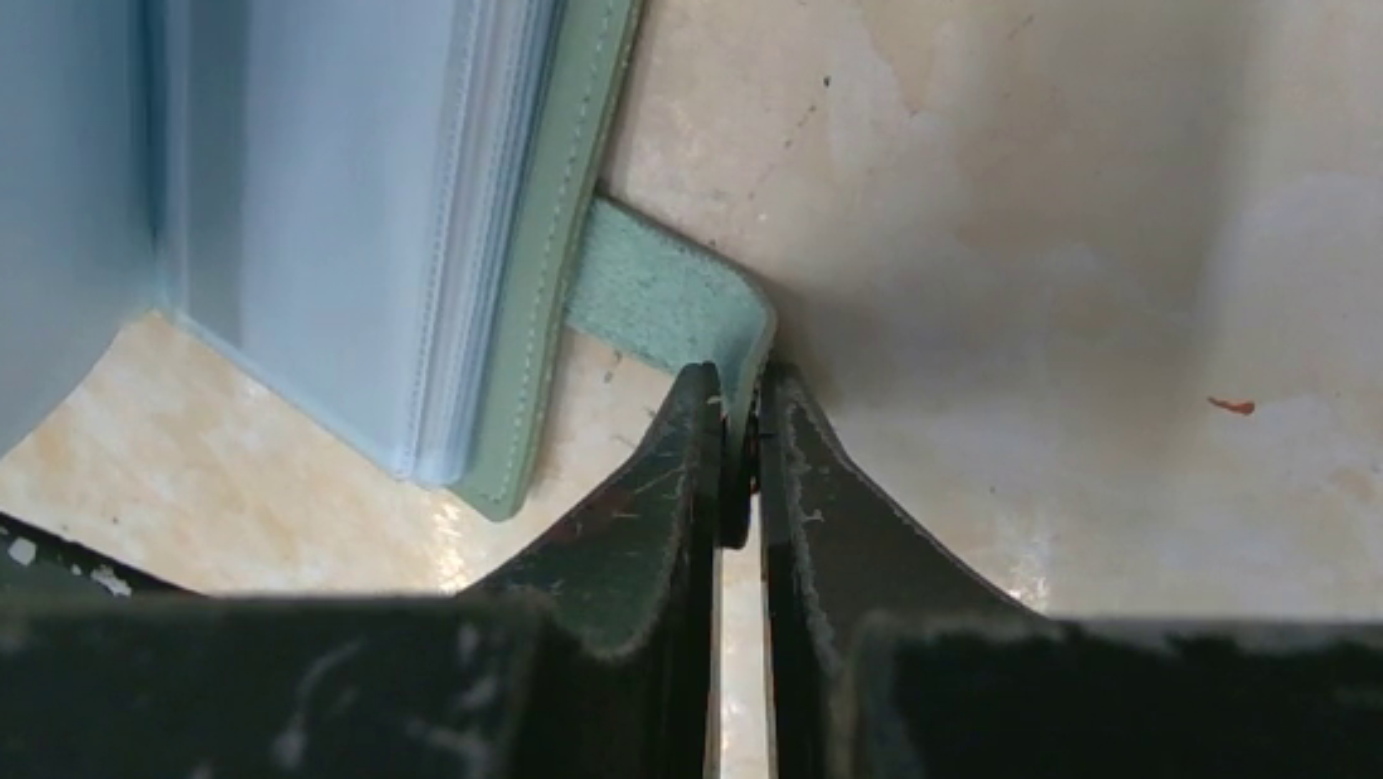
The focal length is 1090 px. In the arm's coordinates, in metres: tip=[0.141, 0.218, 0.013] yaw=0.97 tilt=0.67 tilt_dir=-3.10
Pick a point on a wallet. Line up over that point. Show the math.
Wallet: pixel (175, 13)
Where the gripper would land: (762, 373)
Offset right in the picture ≈ -0.087 m
Offset up in the picture ≈ 0.046 m
Picture right, in the arm's axes = (cos(yaw), sin(yaw)) = (cos(0.97), sin(0.97)) = (0.565, 0.825)
Picture up, in the arm's axes = (-sin(yaw), cos(yaw)) = (-0.825, 0.565)
Move = offset right · picture right + offset up · picture up = -0.087 · (0.565, 0.825) + 0.046 · (-0.825, 0.565) = (-0.087, -0.046) m
Goal = tip + move = (0.141, 0.218) + (-0.087, -0.046) = (0.054, 0.172) m
Length of the move = √((-0.087)² + (-0.046)²) = 0.098 m
Lined up already (within 0.02 m)? 0.098 ≥ 0.02, so no
